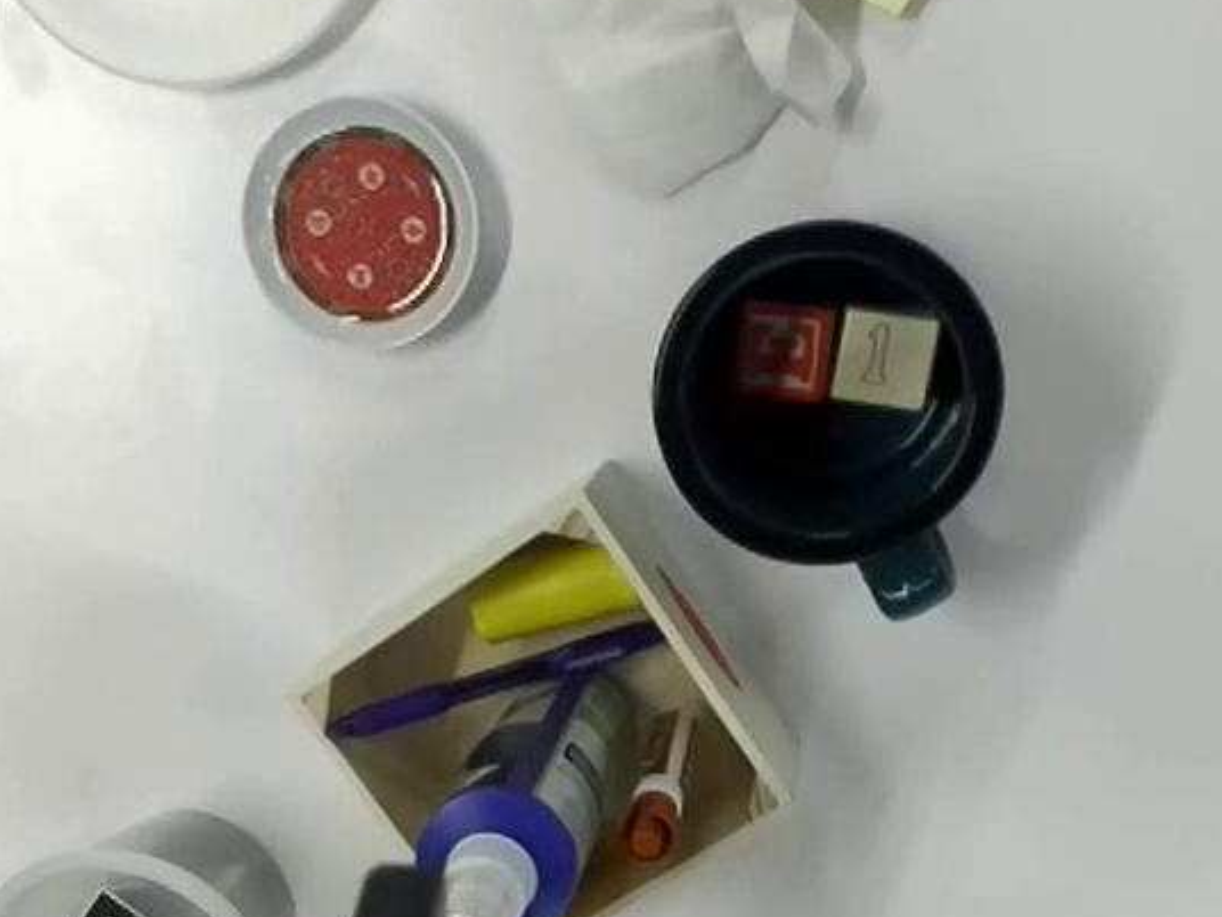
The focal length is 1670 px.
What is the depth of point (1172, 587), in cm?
58.8
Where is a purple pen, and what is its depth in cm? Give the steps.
Pixel: (607, 646)
Edge pixels: (330, 733), (659, 631)
Size in pixels = √((659 - 330)² + (733 - 631)²) = 344 px
Real size ≈ 12.4 cm
Depth = focal length · real size / size in pixels = 1670 · 12.4 / 344 = 60.2 cm
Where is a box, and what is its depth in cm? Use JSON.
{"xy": [416, 646], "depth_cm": 62.9}
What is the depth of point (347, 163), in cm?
58.1
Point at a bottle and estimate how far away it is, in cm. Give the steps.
Pixel: (516, 822)
Edge pixels: (454, 790), (588, 852)
Size in pixels = √((588 - 454)² + (852 - 790)²) = 148 px
Real size ≈ 4.5 cm
Depth = focal length · real size / size in pixels = 1670 · 4.5 / 148 = 50.8 cm
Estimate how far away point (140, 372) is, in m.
0.625
